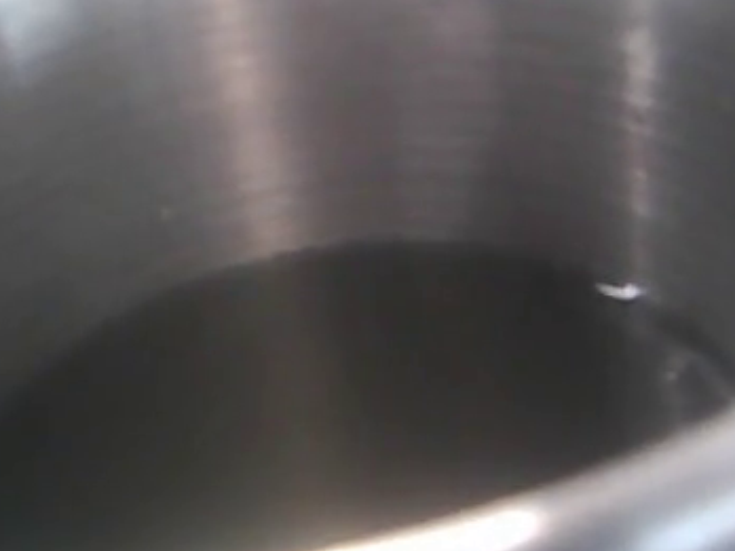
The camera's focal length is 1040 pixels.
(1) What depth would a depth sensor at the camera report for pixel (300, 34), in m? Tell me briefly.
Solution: Roughly 0.118m.
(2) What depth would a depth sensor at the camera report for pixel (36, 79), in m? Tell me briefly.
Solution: Roughly 0.109m.
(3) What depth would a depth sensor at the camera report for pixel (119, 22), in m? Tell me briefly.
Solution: Roughly 0.113m.
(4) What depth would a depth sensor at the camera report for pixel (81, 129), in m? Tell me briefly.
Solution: Roughly 0.114m.
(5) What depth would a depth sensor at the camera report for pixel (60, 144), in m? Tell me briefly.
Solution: Roughly 0.113m.
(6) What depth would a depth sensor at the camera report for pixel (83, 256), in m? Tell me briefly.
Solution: Roughly 0.118m.
